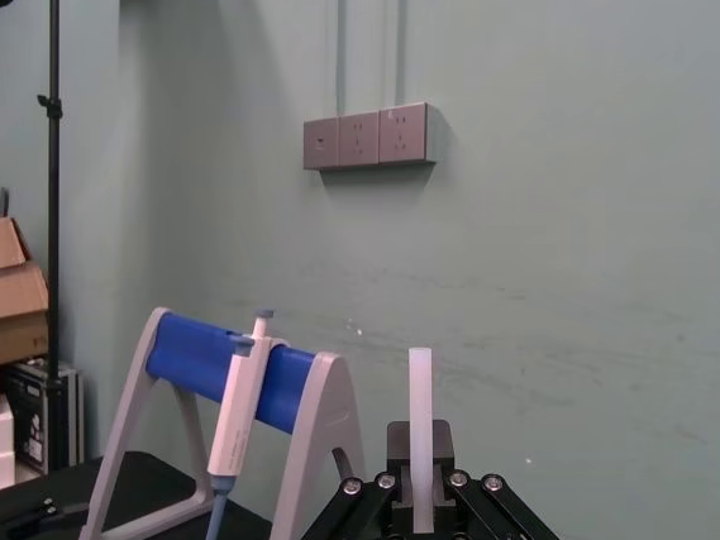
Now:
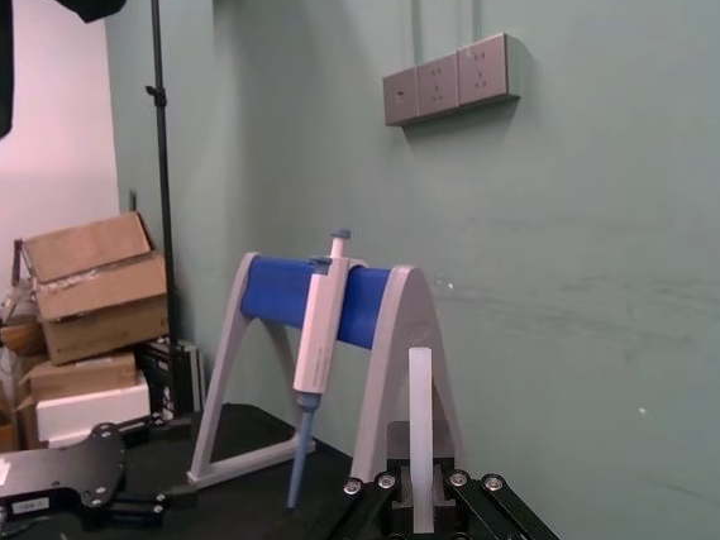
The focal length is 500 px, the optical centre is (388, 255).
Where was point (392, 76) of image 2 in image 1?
[313, 122]
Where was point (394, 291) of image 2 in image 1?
[317, 379]
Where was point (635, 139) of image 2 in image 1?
[536, 218]
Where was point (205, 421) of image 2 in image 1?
[99, 487]
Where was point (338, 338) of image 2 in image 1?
[256, 417]
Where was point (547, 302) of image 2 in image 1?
[450, 357]
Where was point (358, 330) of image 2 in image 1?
[278, 411]
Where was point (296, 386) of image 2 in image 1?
[211, 469]
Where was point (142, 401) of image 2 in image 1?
[4, 434]
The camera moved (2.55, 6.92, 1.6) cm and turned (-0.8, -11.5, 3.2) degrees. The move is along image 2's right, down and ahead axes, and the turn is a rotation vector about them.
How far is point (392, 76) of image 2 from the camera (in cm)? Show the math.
Match in image 1: (313, 122)
Lens distortion: small
Corrected for the turn = (313, 122) rotated by (0.8, 11.5, -3.2) degrees = (406, 118)
Disparity in y = 118 - 76 = 42 px
Pixels from centre = 118 - 255 = -137 px
Depth = (focal length × move down - pixels from centre × move ahead) / disparity = (500 × 6.92 - (-137) × 1.6) / 42 = (3460 - (-219.2)) / 42 = 3679.2 / 42 = 87.6 cm
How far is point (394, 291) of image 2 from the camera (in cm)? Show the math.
Match in image 1: (317, 379)
Lens distortion: small
Corrected for the turn = (317, 379) rotated by (0.8, 11.5, -3.2) degrees = (425, 372)
Disparity in y = 372 - 291 = 81 px
Pixels from centre = 372 - 255 = 117 px
Depth = (focal length × move down - pixels from centre × move ahead) / disparity = (500 × 6.92 - 117 × 1.6) / 81 = (3460 - 187.2) / 81 = 3272.8 / 81 = 40.4 cm
